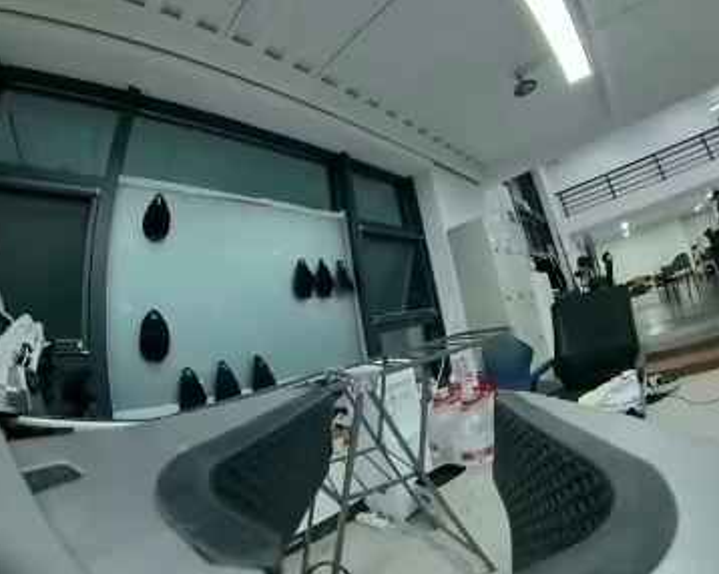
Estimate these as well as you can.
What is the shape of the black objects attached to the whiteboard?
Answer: They are teardrop-shaped, with a narrow top and a rounded bottom.
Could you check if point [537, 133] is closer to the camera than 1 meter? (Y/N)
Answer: N
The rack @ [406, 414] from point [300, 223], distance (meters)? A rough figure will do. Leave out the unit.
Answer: 1.5
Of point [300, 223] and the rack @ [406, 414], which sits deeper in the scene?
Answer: point [300, 223]
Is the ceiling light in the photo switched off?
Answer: No, it is lit.
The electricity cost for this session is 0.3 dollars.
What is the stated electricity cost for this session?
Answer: 0.3 dollars
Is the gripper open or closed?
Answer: It is open.
